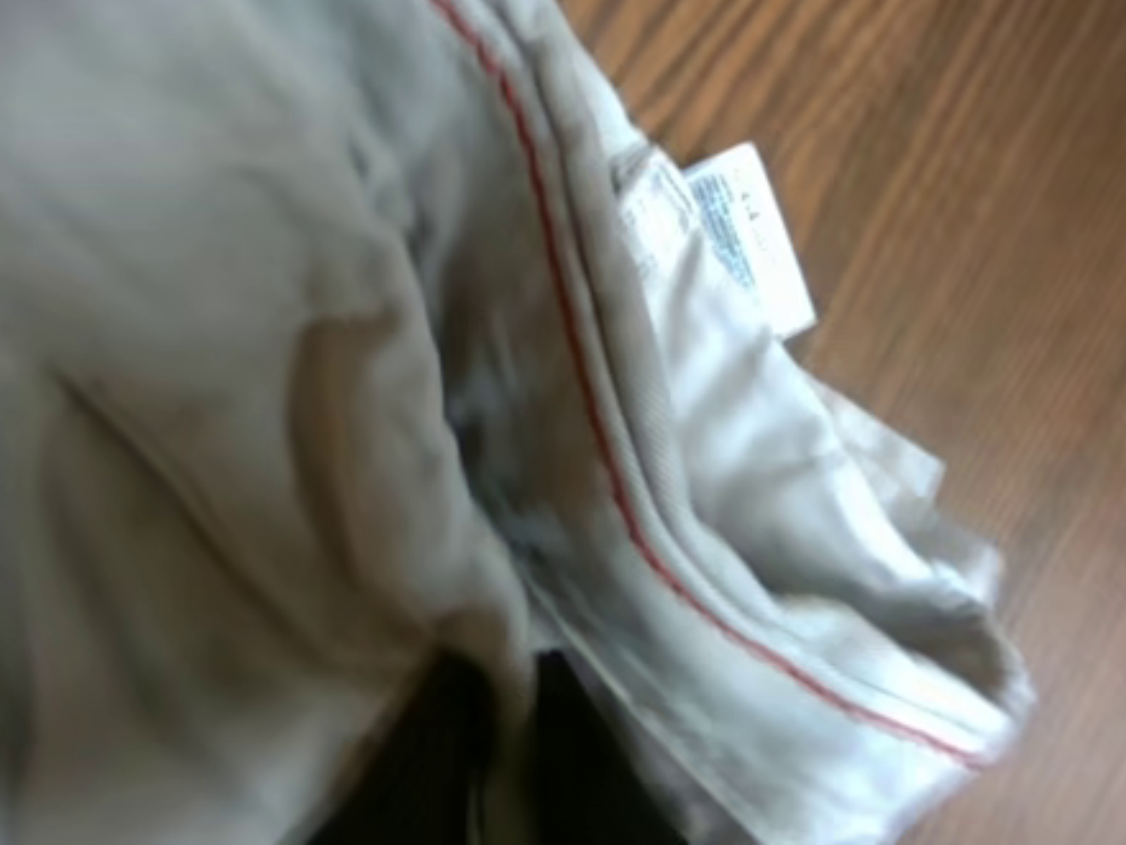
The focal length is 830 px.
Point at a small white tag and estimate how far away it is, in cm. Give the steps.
Pixel: (730, 188)
Edge pixels: (719, 154), (783, 336)
Size in pixels = sqrt((783 - 719)**2 + (336 - 154)**2) = 193 px
Actual size ~ 3.9 cm
Depth = focal length * actual size / size in pixels = 830 * 3.9 / 193 = 16.8 cm
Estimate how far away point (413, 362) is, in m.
0.15
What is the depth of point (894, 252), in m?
0.18
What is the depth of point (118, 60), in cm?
13.5
